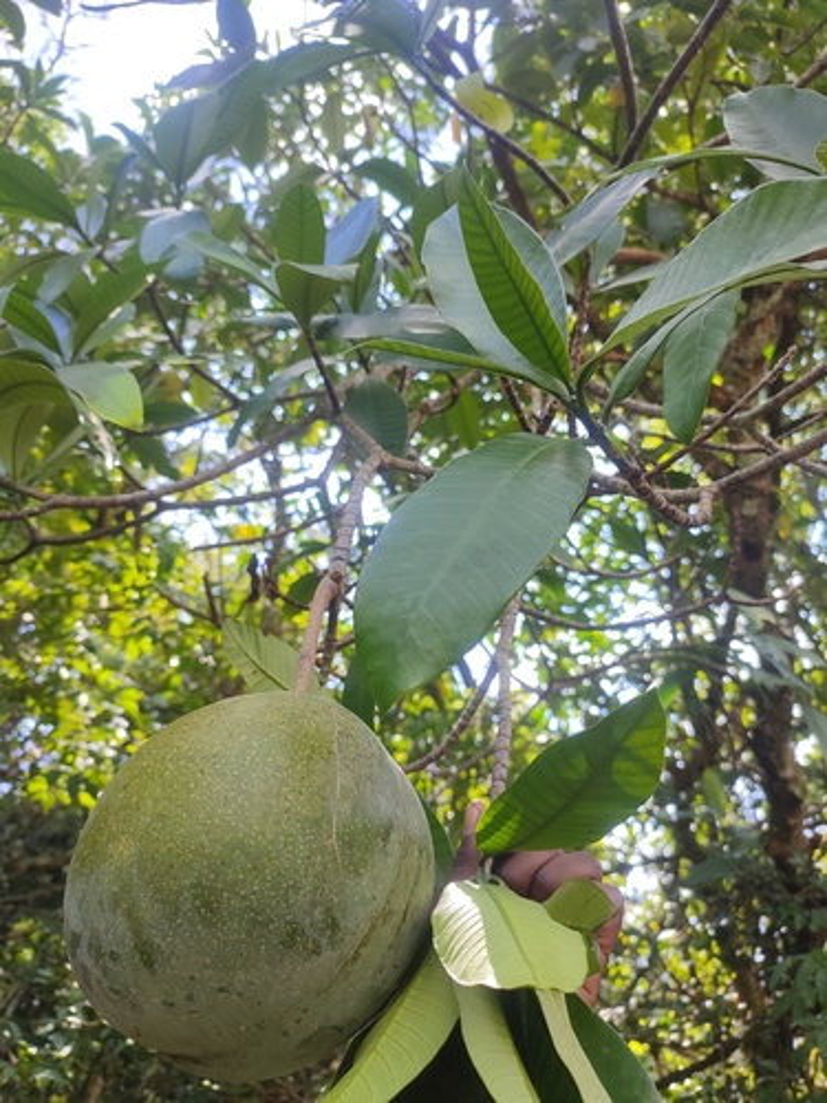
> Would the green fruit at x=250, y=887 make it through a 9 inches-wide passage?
yes
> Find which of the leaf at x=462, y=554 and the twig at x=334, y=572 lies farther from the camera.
the twig
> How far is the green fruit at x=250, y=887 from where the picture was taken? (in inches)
17.5 inches
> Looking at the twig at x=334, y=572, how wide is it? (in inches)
0.3 inches
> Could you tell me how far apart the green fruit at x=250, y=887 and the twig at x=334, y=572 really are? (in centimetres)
14.6 centimetres
